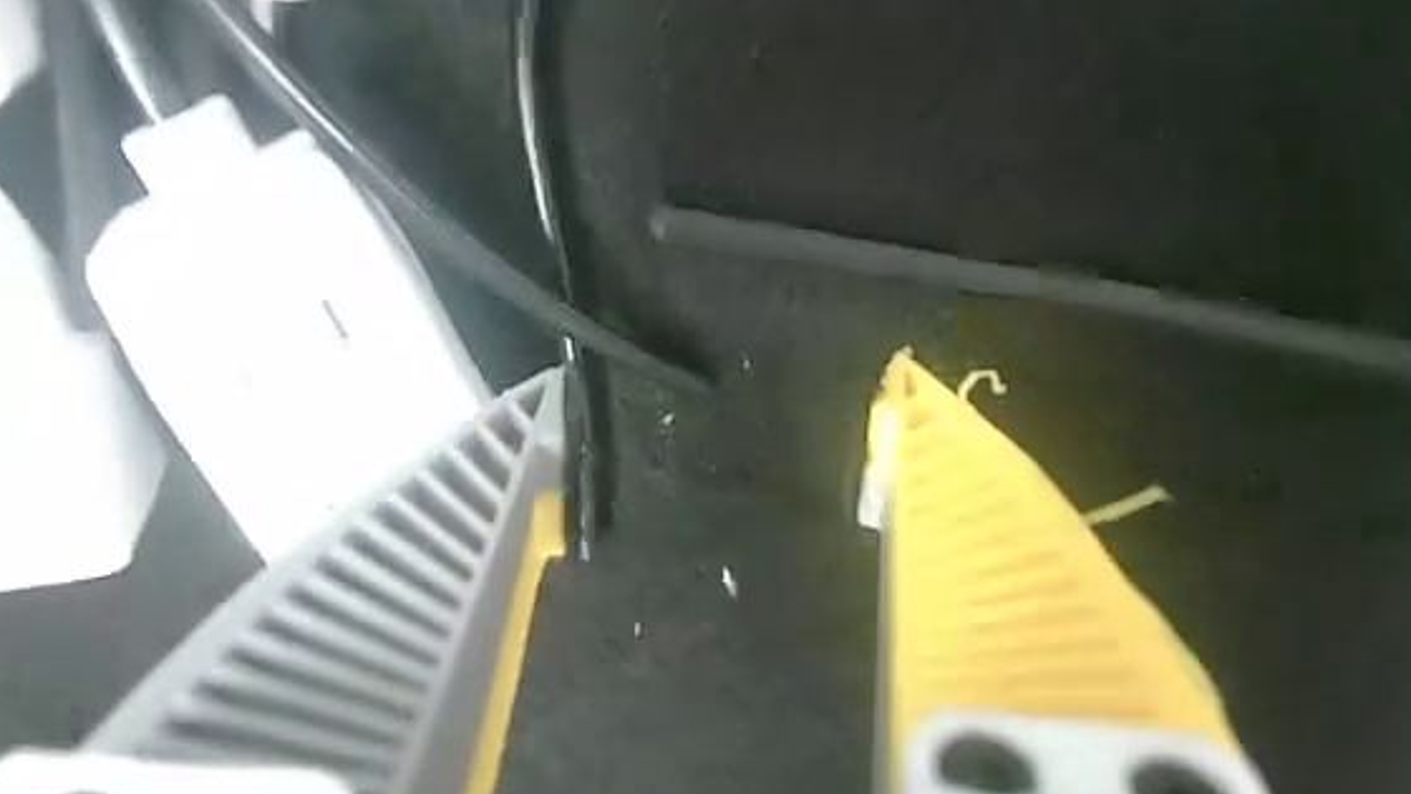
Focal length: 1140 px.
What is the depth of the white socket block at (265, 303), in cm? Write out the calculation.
Real span ≈ 3.5 cm
Opposite edges: (147, 387), (382, 222)
Span in the image = √((382 - 147)² + (387 - 222)²) = 287 px
Distance from the camera = focal length · real span / span in the image = 1140 · 3.5 / 287 = 13.9 cm
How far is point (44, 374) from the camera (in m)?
0.136
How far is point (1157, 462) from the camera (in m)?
0.162
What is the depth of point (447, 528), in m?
0.102
